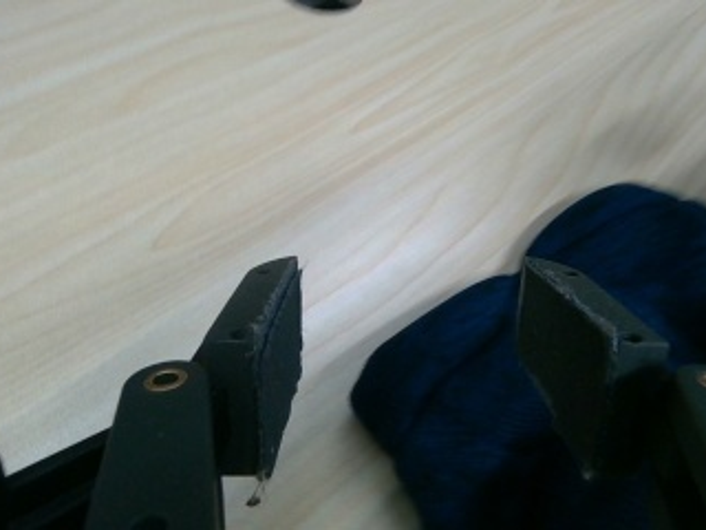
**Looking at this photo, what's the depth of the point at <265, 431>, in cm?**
7.7

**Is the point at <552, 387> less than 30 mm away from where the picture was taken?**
no

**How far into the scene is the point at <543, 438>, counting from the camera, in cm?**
12.7

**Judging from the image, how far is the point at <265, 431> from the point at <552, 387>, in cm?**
5.1

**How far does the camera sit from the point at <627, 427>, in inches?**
2.8

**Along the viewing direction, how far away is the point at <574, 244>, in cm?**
18.7

